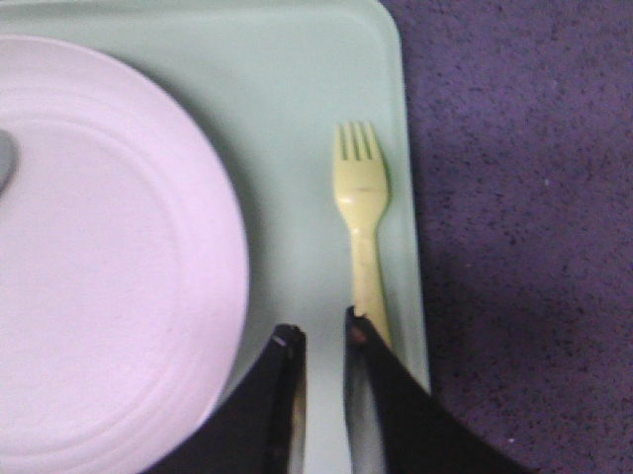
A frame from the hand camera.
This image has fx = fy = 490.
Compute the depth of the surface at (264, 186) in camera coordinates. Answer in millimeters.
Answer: about 242 mm
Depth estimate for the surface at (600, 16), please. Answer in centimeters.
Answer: about 25 cm
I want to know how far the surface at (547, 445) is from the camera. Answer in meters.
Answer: about 0.22 m
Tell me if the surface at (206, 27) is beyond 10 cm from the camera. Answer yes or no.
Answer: yes
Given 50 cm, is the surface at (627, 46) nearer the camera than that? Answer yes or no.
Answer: yes
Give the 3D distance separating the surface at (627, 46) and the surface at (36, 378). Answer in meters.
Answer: about 0.33 m
